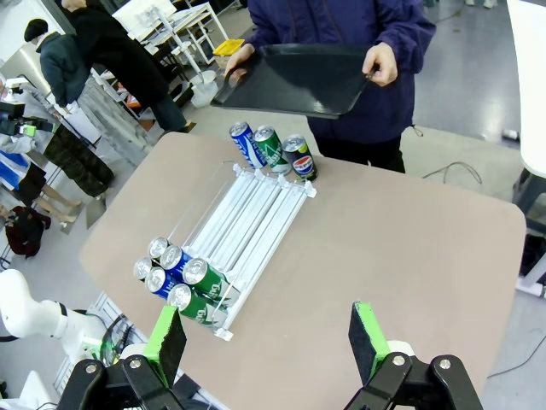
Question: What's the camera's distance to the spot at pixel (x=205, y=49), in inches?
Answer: About 142.5 inches.

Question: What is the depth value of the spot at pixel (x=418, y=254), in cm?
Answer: About 53.3 centimetres.

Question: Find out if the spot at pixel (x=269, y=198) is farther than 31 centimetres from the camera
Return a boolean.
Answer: True

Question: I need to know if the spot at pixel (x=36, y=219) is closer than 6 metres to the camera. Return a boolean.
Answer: True

